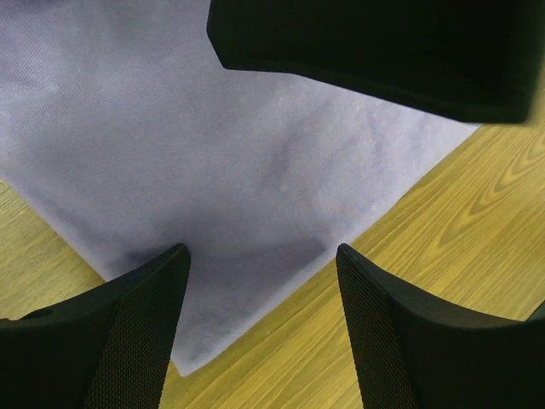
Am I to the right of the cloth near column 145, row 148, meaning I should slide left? Yes.
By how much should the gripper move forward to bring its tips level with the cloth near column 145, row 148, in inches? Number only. 0.7
